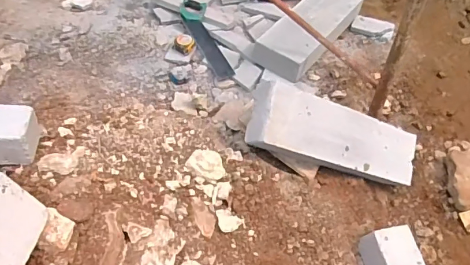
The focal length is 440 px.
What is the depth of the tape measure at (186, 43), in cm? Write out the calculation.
Endpoints: (173, 44), (195, 44)
Physical span ≈ 9.2 cm
Span in pixels = 195 - 173 = 22 px
Distance = focal length × physical span / span in pixels = 440 × 9.2 / 22 = 184.0 cm
